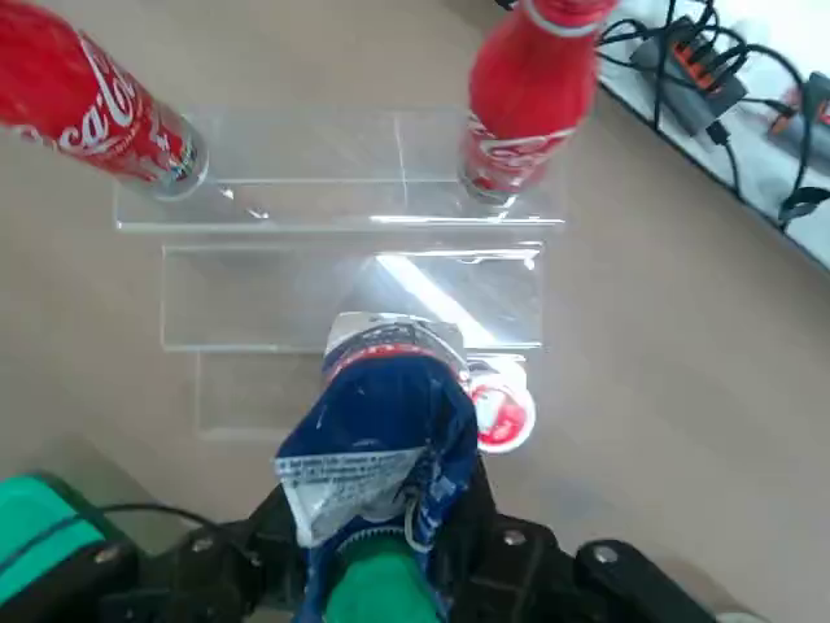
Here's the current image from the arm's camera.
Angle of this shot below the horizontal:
88 deg
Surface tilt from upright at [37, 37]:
25 deg
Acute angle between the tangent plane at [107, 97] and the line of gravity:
5 deg
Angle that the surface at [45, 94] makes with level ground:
68 deg
